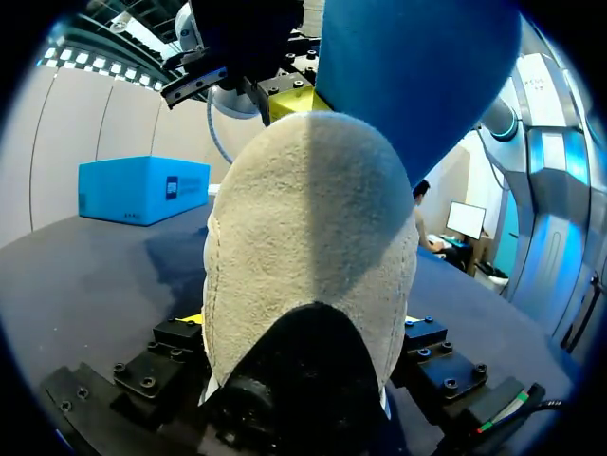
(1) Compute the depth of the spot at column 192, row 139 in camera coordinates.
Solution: 82.1 in
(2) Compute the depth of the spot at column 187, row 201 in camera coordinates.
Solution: 19.4 in
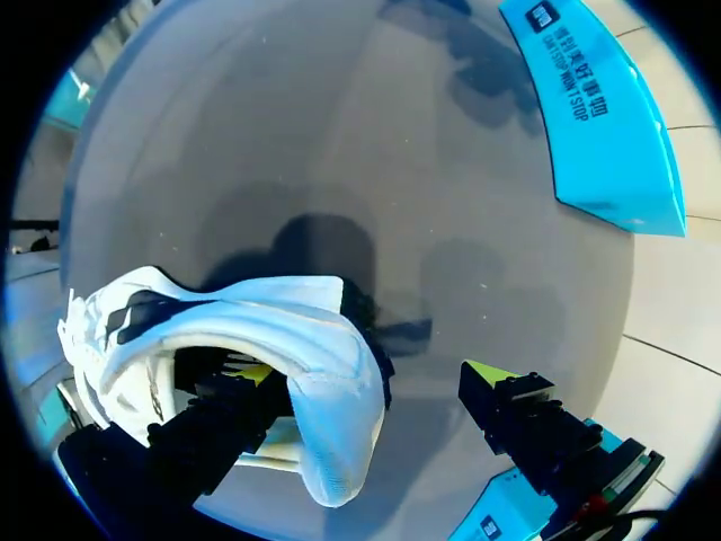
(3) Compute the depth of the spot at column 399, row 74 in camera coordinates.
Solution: 5.7 in
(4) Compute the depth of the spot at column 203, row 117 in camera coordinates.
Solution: 4.7 in
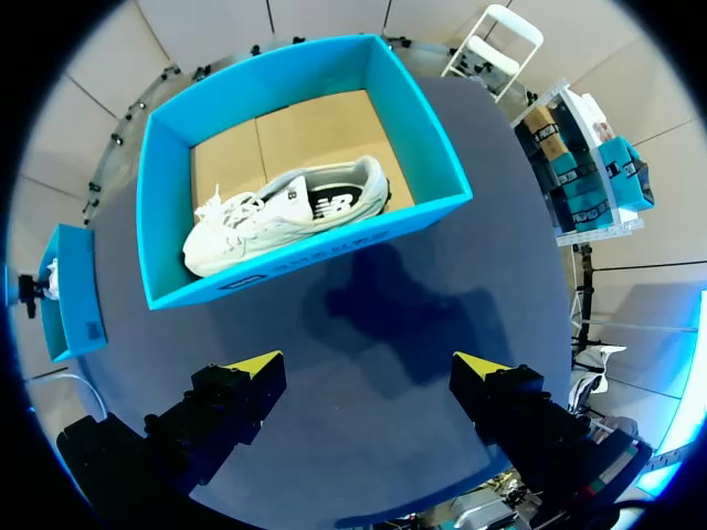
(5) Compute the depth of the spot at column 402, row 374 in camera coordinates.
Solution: 13.4 in
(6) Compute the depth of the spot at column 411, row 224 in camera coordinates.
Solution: 10.6 in
